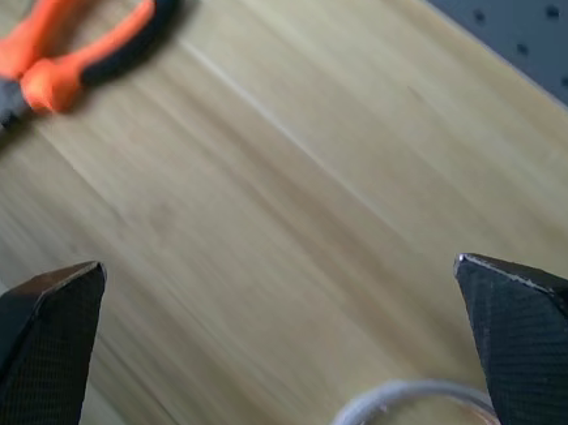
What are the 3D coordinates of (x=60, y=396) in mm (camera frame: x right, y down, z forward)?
(-34, 28, 74)

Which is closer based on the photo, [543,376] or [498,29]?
[543,376]

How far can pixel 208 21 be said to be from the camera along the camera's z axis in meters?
0.251

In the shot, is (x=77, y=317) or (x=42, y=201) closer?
(x=77, y=317)

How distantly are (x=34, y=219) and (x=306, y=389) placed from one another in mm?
137

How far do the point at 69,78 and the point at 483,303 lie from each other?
0.683 feet

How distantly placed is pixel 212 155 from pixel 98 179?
5.2 cm

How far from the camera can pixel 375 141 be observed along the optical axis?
238mm

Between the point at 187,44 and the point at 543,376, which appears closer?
the point at 543,376

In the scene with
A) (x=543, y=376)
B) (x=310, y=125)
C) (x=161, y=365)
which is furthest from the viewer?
(x=310, y=125)

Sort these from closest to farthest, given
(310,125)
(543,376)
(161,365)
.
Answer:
(543,376), (161,365), (310,125)

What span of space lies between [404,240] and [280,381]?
7.9 centimetres

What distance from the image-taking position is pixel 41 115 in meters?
0.231

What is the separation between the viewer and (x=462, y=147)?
240 mm

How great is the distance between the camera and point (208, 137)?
23.3cm

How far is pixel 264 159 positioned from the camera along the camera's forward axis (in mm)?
232

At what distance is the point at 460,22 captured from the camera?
260mm

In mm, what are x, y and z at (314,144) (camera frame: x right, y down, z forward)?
(13, -31, 236)

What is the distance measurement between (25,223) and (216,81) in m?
0.108

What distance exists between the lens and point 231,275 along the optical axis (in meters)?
0.217

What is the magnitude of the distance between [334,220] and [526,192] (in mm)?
85

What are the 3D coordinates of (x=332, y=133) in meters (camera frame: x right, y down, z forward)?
(0.021, -0.036, 0.238)

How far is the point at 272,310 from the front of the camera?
0.214 metres
